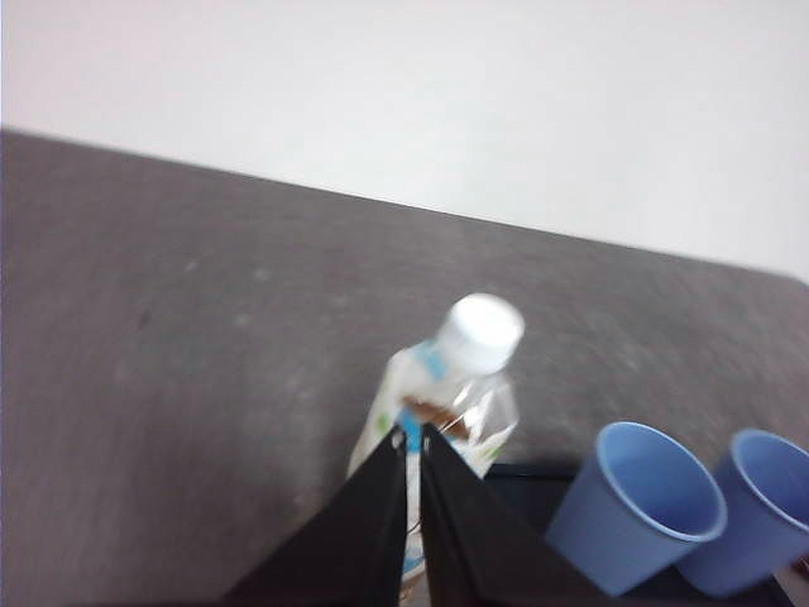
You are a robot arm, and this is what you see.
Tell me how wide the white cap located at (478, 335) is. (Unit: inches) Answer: Probably around 1.2 in.
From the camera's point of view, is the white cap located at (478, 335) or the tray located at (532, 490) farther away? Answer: The tray, by depth.
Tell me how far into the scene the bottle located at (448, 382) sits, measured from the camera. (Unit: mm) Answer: I'd say 242 mm.
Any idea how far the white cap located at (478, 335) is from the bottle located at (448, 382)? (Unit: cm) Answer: approx 2.7 cm
